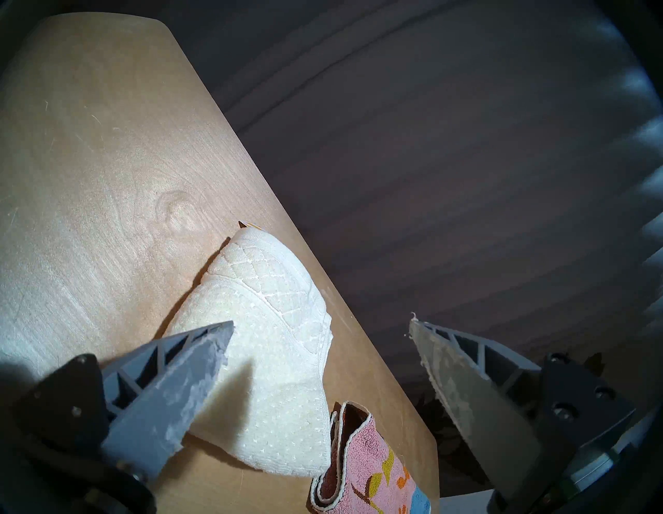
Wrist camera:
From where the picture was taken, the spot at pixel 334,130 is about 81.7 cm away.
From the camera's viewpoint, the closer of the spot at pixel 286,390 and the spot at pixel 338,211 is the spot at pixel 286,390.
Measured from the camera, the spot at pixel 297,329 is 24.1 cm away.
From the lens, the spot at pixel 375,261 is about 102.3 cm away.
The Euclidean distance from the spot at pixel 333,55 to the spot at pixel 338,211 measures 51.1 cm.
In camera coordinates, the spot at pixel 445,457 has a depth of 107.0 cm.
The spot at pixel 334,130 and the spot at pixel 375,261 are 51.6 cm apart.
